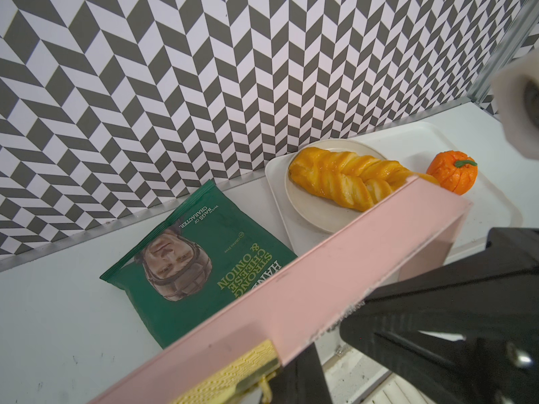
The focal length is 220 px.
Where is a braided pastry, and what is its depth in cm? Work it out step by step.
Location: (350, 178)
Edges: (356, 209), (367, 155)
Span in the image = √((367 - 356)² + (209 - 155)²) = 55 px
True span ≈ 8.9 cm
Depth = focal length · true span / span in the image = 220 · 8.9 / 55 = 35.6 cm
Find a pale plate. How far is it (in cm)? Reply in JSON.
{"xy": [319, 211], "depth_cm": 38.2}
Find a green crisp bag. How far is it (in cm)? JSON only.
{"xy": [209, 254], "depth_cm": 33.1}
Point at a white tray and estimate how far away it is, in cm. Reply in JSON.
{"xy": [409, 143], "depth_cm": 47.2}
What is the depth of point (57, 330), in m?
0.292
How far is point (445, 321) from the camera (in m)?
0.087
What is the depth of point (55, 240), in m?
0.369
